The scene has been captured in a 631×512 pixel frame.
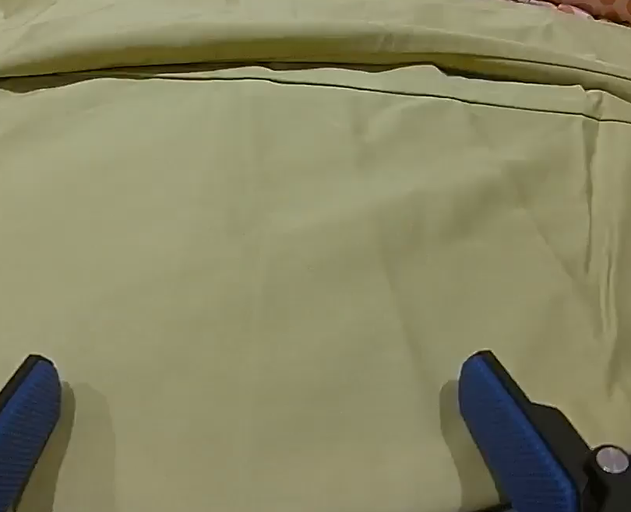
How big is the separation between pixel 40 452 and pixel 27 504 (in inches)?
0.53

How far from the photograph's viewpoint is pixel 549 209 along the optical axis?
0.557ft

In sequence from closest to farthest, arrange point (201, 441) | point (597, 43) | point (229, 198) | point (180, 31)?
point (201, 441), point (229, 198), point (180, 31), point (597, 43)

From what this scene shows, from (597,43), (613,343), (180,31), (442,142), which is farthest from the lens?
(597,43)

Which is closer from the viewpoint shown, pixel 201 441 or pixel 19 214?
pixel 201 441

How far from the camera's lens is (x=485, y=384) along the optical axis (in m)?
0.10

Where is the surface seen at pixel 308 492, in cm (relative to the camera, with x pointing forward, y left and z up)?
(9.5, 0.0, -5.1)

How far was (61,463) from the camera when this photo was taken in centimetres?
9.1

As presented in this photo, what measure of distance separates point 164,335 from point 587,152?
20.5 cm

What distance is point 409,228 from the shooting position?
15.5 centimetres

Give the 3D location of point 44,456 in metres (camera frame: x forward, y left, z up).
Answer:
(0.091, 0.061, -0.048)

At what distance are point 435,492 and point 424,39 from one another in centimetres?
22.3

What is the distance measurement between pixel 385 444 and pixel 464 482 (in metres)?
0.02

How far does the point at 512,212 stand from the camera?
0.542 ft

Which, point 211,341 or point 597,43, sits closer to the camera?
point 211,341

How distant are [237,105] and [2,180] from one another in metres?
0.11

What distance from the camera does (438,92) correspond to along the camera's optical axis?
0.732 ft

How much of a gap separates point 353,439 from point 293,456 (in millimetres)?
14

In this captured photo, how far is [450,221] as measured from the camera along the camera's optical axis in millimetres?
160

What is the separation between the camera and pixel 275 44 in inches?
8.79

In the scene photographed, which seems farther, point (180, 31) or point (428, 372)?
point (180, 31)

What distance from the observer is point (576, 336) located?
0.13 metres

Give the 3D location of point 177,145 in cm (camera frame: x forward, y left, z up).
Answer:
(17.8, 5.4, 4.3)
